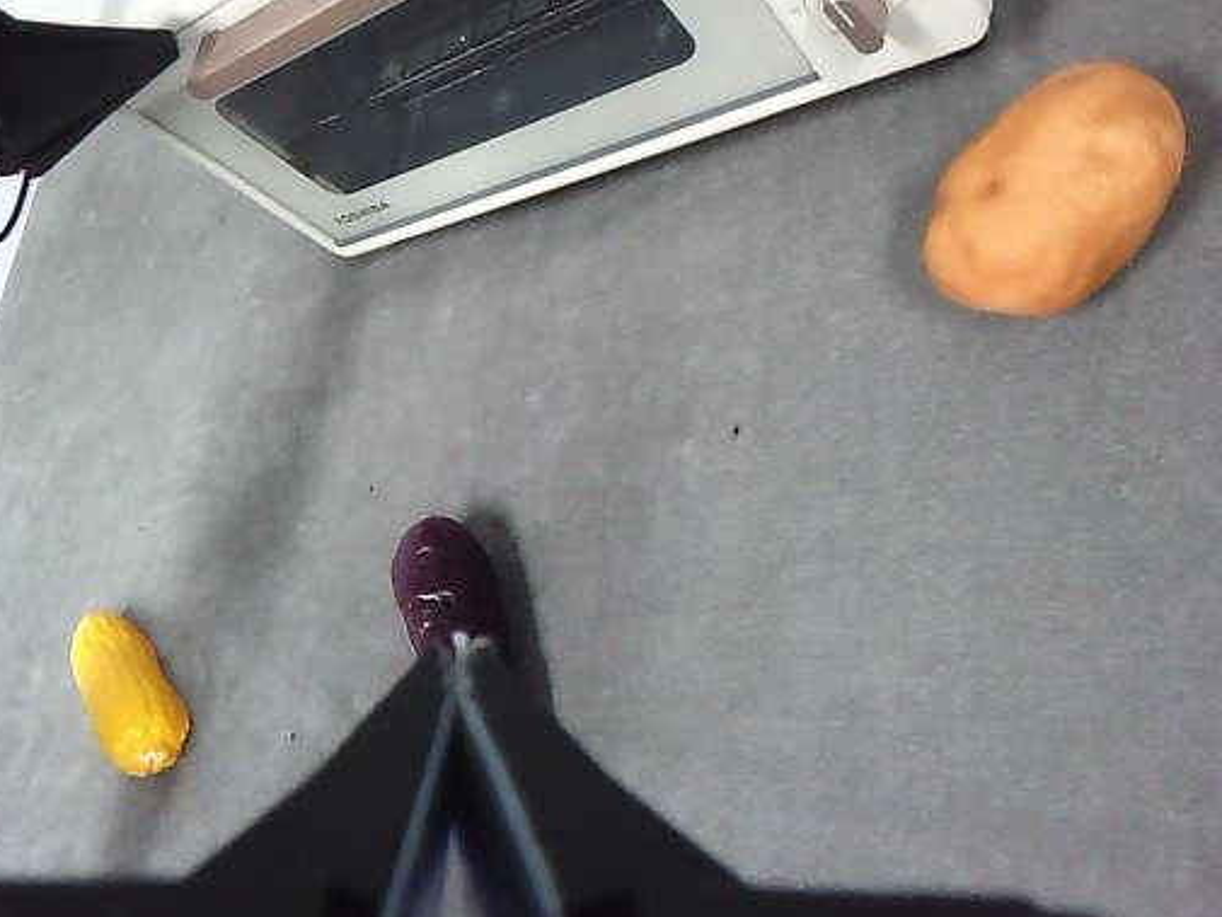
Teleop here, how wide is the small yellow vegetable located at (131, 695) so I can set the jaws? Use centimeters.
4.7 cm or so.
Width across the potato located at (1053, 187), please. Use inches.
2.5 in or so.
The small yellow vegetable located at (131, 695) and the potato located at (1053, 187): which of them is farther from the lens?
That would be the small yellow vegetable.
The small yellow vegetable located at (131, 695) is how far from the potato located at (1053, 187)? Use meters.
About 0.505 m.
